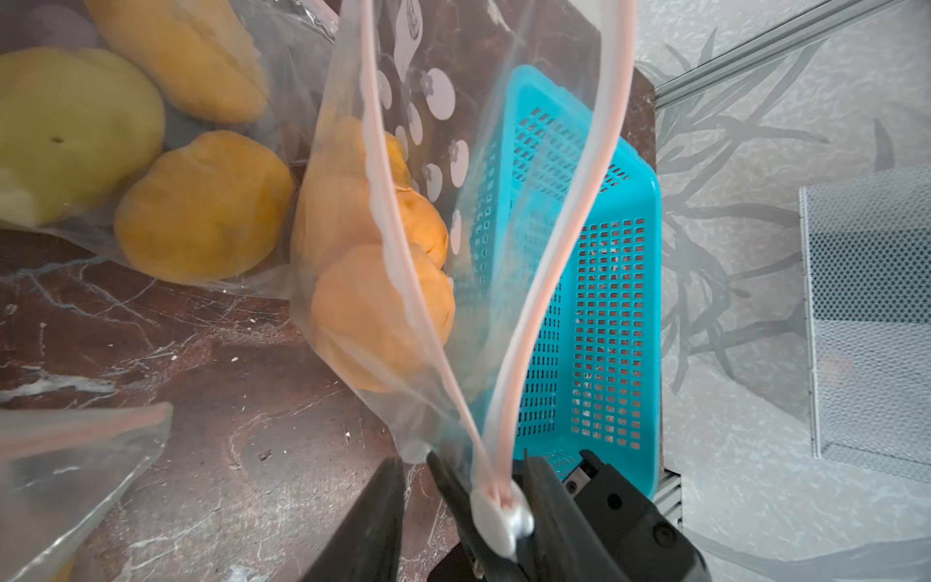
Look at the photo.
From the wrist cam's point of view, where is the yellow wrinkled potato located at (82, 110) relative to the gripper's aim, horizontally and vertically? Reply in plain English.
About 161 millimetres left and 89 millimetres up.
After going 50 millimetres forward, am I still short of the yellow wrinkled potato located at (82, 110)?
yes
